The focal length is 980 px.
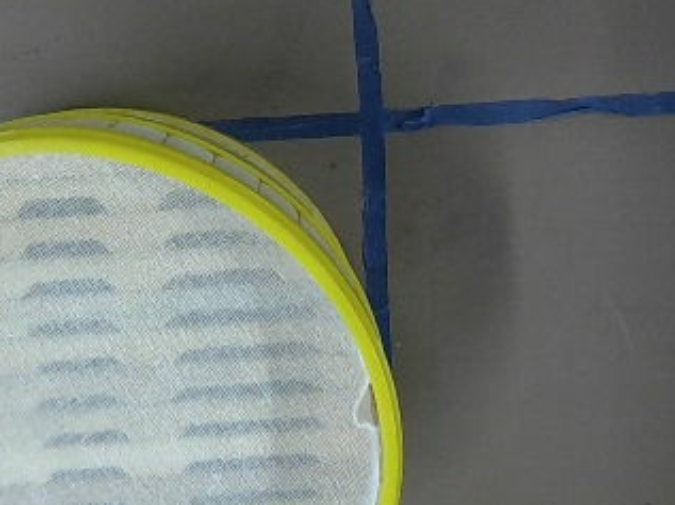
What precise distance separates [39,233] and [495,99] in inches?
7.90

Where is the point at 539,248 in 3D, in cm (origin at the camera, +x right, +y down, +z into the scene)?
(9.0, -0.2, 44.2)

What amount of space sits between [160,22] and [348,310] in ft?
0.548

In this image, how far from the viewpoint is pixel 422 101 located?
427mm

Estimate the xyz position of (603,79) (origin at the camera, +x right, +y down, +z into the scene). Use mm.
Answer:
(114, -74, 429)

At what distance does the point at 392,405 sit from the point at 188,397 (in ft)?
0.262

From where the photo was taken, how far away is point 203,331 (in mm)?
357

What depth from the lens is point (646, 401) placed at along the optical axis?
1.507 feet

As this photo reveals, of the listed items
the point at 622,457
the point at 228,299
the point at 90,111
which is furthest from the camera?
the point at 622,457

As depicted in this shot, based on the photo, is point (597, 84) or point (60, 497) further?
point (597, 84)

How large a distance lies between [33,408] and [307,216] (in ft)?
0.410

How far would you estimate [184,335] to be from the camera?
0.358 metres

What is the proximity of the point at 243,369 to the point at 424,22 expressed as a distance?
168 mm

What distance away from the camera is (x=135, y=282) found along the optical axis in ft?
1.157

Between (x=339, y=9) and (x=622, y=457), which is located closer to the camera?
(x=339, y=9)

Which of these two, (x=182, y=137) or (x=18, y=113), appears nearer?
(x=182, y=137)

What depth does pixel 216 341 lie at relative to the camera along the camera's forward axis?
358mm

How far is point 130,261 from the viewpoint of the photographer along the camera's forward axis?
1.148 feet

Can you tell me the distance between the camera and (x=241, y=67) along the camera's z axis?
16.53 inches

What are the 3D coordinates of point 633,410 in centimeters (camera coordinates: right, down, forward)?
(13.8, 7.4, 46.0)

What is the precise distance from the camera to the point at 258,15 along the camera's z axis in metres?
0.416

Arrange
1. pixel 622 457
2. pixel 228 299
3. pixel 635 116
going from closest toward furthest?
1. pixel 228 299
2. pixel 635 116
3. pixel 622 457

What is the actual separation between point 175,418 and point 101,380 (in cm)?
3.1
